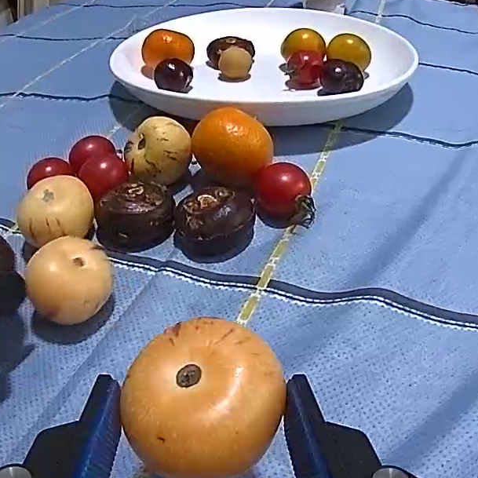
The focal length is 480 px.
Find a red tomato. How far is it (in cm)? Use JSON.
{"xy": [281, 186], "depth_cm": 24.8}
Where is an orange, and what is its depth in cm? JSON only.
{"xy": [233, 147], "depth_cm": 25.8}
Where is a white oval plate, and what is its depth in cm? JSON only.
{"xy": [268, 26], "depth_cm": 46.0}
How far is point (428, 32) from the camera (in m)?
0.494
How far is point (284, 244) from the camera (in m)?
0.244
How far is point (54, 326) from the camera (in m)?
0.220
